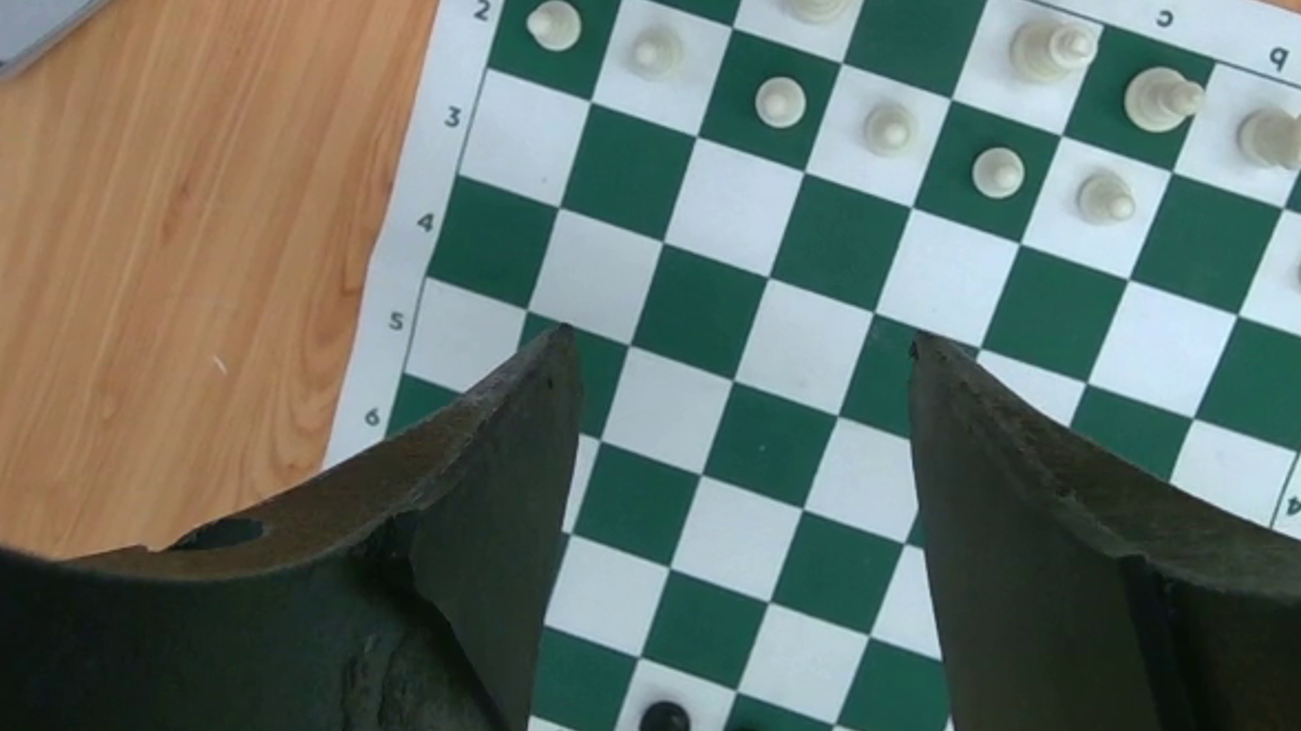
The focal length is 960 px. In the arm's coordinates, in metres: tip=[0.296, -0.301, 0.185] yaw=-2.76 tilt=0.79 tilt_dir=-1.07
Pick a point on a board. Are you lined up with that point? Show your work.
Board: at (745, 250)
Spot straight below the gripper: (806, 239)
Error right in the image ≈ -0.020 m
Error up in the image ≈ -0.004 m
Image right, in the arm's axes = (cos(yaw), sin(yaw)) = (cos(-2.76), sin(-2.76)) = (-0.928, -0.372)
Image up, in the arm's axes = (-sin(yaw), cos(yaw)) = (0.372, -0.928)
Move = error right * image right + error up * image up = -0.020 * (-0.928, -0.372) + (-0.004) * (0.372, -0.928) = (0.017, 0.011) m
New position = tip + move = (0.296, -0.301) + (0.017, 0.011) = (0.313, -0.290) m
Length of the move = sqrt(0.017^2 + 0.011^2) = 0.02025 m
Lined up (within 0.02 m)? 0.02025 >= 0.02, so no
